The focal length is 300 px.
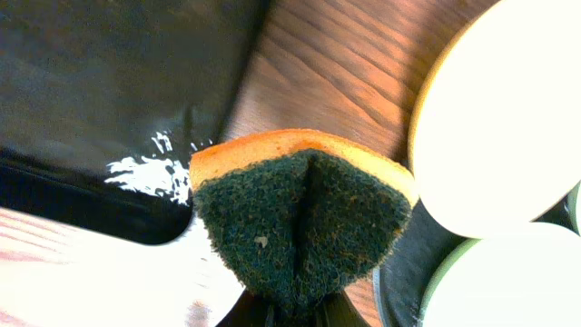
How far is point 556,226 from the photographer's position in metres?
0.268

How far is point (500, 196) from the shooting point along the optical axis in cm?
25.4

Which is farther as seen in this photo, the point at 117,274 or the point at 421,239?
the point at 421,239

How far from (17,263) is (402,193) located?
27.4cm

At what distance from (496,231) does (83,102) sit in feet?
1.102

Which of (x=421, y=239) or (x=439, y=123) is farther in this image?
(x=421, y=239)

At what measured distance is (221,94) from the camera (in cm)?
20.8

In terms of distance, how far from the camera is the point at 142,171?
210mm

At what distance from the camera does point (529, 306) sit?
0.992ft

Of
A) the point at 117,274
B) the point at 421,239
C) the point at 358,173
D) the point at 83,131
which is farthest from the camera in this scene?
the point at 421,239

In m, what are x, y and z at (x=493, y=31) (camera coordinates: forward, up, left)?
(0.197, 0.090, -0.136)

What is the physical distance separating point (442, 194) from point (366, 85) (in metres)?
0.106

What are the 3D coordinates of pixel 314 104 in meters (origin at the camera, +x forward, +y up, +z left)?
(0.224, 0.045, -0.016)

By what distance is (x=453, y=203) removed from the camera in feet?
0.793

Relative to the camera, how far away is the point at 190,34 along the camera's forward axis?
196mm

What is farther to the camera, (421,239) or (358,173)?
(421,239)

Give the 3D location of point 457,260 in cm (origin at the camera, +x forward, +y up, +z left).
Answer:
(26.2, -8.6, -14.7)

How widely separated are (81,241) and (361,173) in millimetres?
234

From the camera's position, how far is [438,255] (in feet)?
0.887

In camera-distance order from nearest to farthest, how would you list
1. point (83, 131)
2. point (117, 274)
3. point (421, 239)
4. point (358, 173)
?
point (358, 173)
point (83, 131)
point (117, 274)
point (421, 239)

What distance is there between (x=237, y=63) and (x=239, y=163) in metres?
0.157

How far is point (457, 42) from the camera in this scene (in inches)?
7.47

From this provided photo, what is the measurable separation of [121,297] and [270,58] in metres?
0.218
